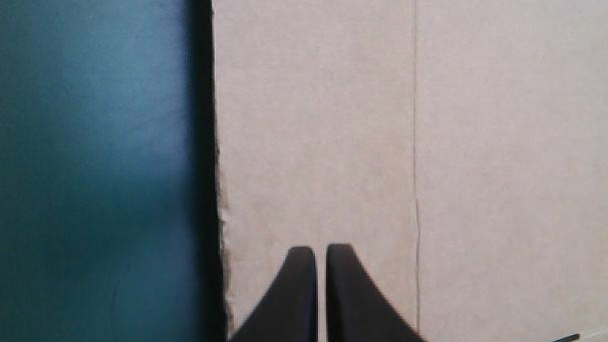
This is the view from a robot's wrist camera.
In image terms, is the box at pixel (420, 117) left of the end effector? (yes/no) No.
